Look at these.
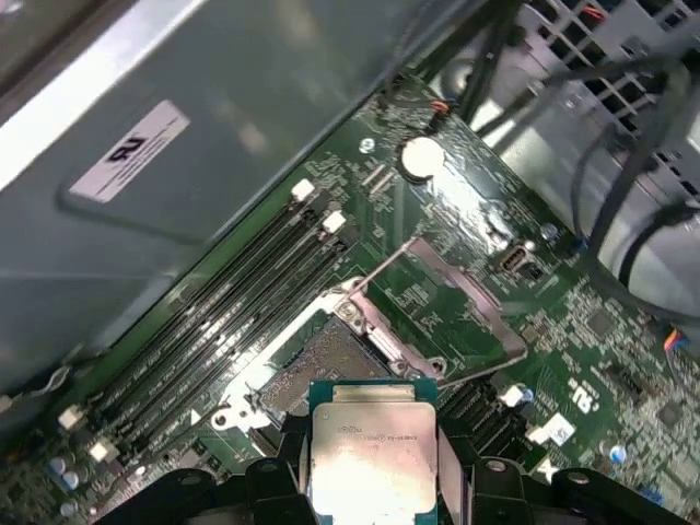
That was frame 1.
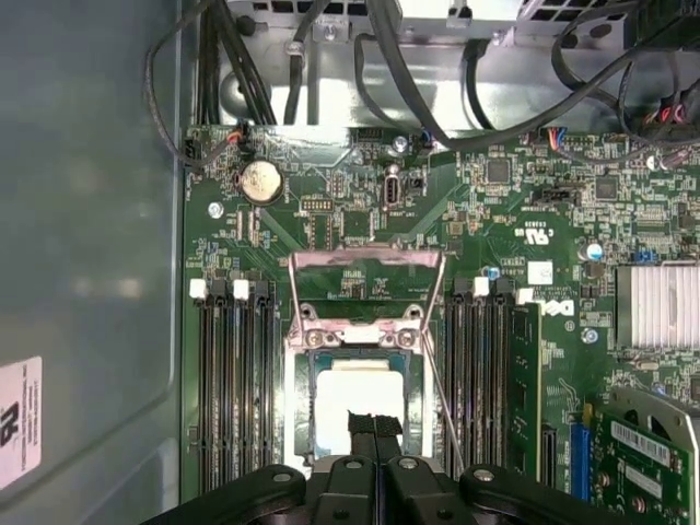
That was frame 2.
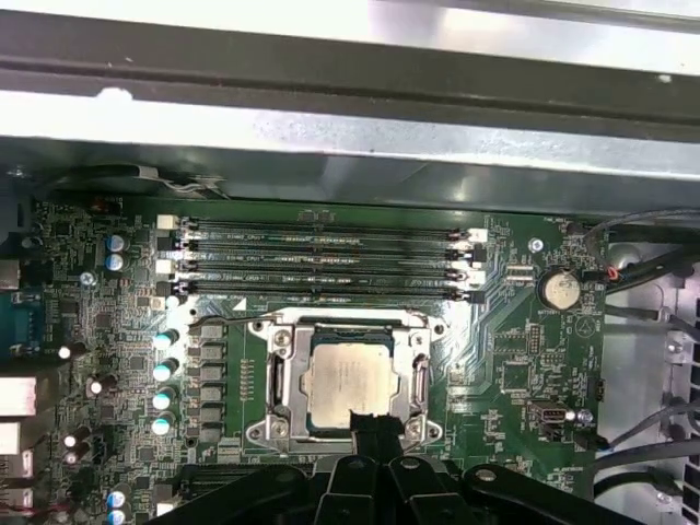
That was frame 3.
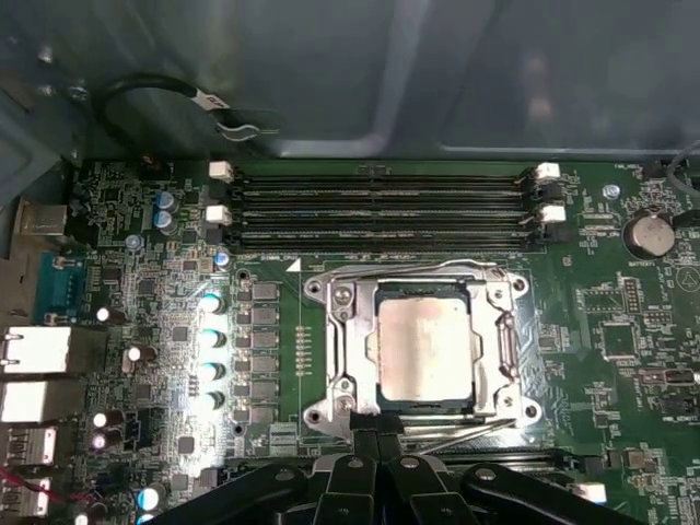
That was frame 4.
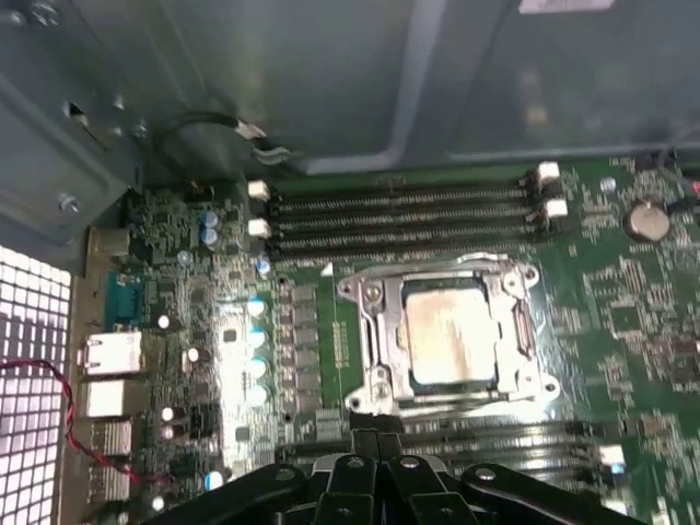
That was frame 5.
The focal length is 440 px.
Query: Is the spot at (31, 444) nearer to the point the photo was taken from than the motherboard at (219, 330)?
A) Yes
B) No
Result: A) Yes
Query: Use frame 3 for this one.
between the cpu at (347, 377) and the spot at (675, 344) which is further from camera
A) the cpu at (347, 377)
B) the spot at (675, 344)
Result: B) the spot at (675, 344)
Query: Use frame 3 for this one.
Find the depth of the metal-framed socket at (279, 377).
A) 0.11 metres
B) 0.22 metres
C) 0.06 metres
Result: B) 0.22 metres
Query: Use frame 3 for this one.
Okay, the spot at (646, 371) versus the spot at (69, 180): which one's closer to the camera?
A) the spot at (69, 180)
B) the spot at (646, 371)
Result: A) the spot at (69, 180)
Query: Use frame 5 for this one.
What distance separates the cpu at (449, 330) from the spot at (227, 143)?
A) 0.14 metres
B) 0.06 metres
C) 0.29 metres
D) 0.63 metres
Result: A) 0.14 metres
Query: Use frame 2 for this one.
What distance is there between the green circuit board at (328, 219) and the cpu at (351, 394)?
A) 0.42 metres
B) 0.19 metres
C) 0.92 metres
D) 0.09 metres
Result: D) 0.09 metres
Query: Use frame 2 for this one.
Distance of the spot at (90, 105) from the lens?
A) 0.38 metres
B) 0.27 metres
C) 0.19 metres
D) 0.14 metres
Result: D) 0.14 metres
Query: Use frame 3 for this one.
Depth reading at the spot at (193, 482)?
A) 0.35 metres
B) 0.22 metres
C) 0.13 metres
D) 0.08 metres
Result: B) 0.22 metres
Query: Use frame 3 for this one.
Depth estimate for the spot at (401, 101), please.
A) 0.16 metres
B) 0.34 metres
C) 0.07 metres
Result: C) 0.07 metres
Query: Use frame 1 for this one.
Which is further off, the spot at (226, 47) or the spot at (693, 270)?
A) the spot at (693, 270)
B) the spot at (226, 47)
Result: A) the spot at (693, 270)
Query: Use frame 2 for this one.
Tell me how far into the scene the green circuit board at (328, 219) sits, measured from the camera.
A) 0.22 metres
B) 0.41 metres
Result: A) 0.22 metres
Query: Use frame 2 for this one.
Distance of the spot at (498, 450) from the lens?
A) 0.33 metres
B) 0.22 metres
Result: B) 0.22 metres
